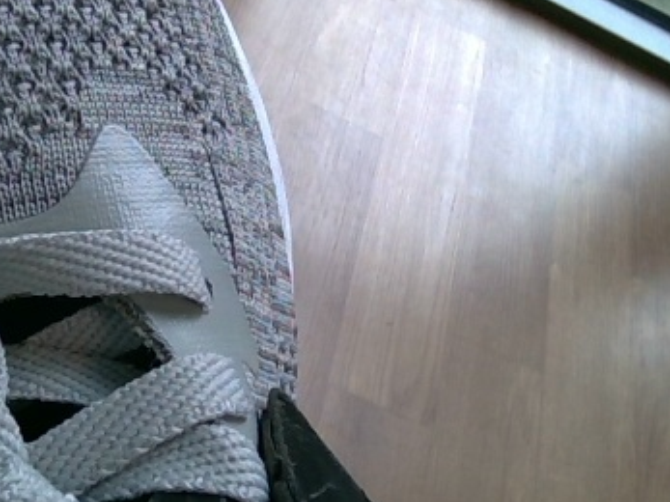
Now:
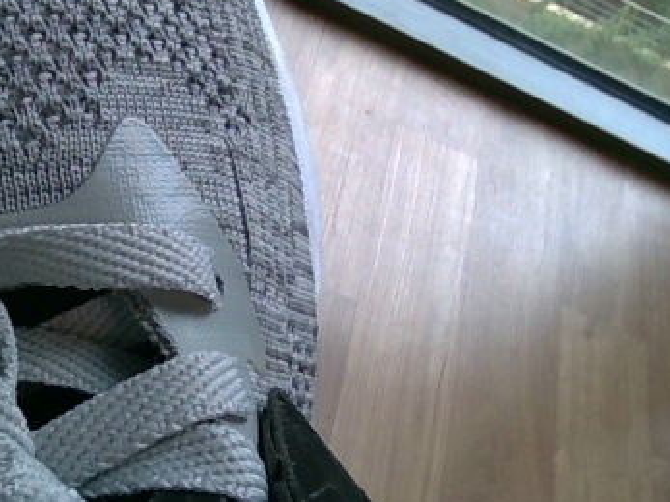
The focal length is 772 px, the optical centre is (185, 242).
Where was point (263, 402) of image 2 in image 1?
on the gripper
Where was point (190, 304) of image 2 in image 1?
moved
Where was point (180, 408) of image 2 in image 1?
moved
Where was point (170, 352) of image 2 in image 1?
moved
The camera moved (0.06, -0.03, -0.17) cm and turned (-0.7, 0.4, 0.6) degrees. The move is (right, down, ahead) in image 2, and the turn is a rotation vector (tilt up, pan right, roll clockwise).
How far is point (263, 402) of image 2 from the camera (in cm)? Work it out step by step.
Match in image 1: it moves with the camera, so can't triangulate
Depth by eye ≈ 8.5 cm
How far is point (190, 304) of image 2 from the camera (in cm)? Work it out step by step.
Match in image 1: it moved, so can't triangulate
Depth by eye ≈ 8.6 cm
